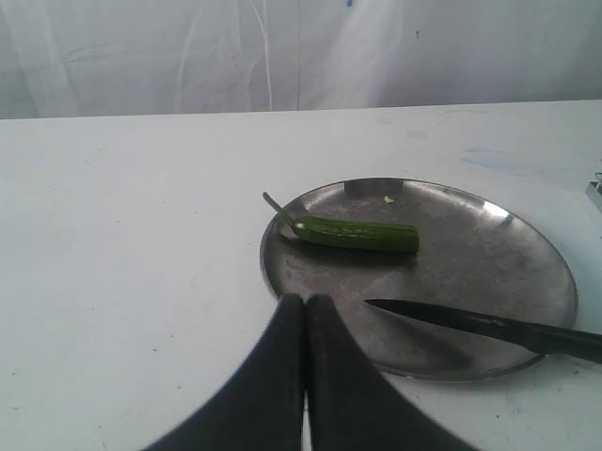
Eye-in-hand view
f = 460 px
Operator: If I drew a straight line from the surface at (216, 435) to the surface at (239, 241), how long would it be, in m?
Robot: 0.330 m
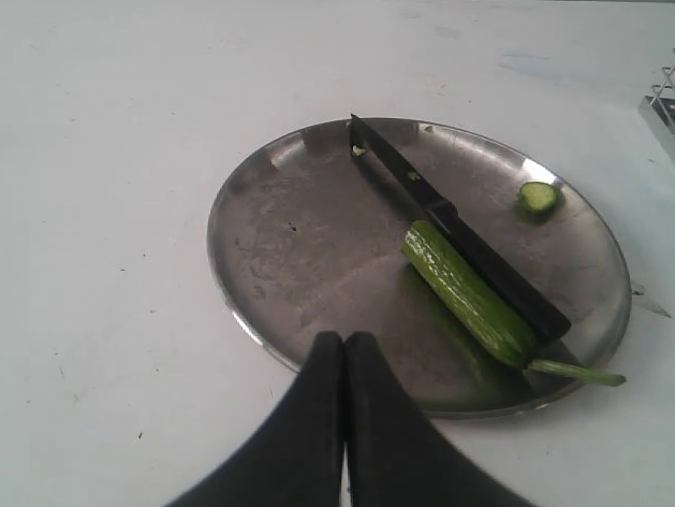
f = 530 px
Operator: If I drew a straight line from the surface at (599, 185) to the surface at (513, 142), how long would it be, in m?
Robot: 0.076 m
